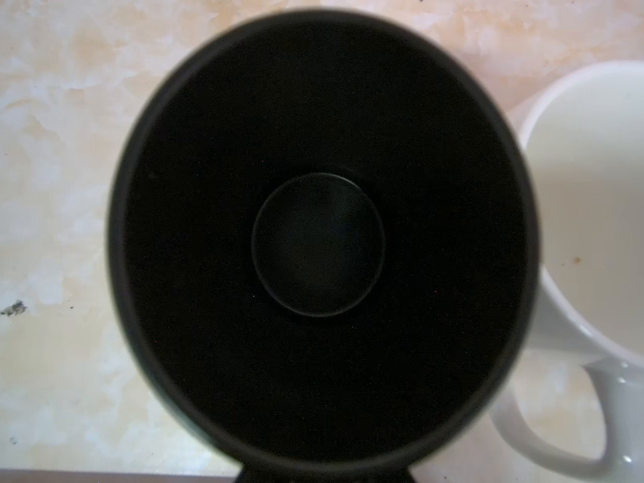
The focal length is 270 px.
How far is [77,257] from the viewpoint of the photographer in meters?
0.148

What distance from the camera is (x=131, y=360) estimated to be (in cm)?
14.3

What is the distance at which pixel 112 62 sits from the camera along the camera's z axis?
0.164 m

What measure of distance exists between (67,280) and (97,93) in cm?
10.5

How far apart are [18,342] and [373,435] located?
0.619 feet

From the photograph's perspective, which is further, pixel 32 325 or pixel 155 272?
pixel 32 325

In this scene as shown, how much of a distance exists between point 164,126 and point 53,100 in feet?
0.563

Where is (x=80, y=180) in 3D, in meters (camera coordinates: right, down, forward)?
(-0.139, -0.033, 0.154)

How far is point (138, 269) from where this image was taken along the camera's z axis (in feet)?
0.178

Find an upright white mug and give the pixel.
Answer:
(624, 218)

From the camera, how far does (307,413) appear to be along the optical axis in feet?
0.215

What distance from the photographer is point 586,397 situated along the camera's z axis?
0.149 meters

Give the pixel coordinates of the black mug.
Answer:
[320, 242]

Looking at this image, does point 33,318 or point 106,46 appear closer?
point 33,318

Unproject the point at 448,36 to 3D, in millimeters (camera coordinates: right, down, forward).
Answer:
(84, -128, 175)

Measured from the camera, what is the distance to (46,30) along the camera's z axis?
0.165 metres

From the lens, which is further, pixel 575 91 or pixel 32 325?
pixel 32 325

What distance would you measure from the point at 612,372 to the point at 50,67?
11.57 inches

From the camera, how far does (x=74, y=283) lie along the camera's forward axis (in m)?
0.147
